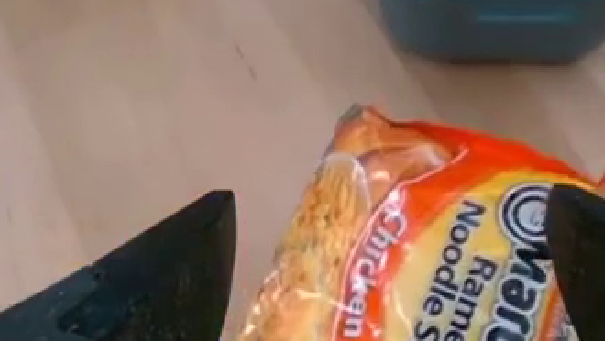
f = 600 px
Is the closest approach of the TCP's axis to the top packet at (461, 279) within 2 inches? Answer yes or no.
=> no
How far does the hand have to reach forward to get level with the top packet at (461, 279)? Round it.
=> 3 inches
